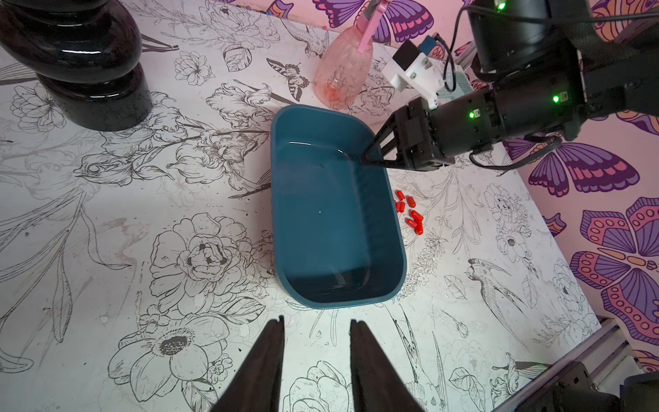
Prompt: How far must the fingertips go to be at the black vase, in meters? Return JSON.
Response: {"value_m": 0.284}

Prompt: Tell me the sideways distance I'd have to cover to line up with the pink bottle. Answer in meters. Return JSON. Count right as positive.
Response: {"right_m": 0.039}

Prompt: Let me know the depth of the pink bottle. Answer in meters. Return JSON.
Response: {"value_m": 0.344}

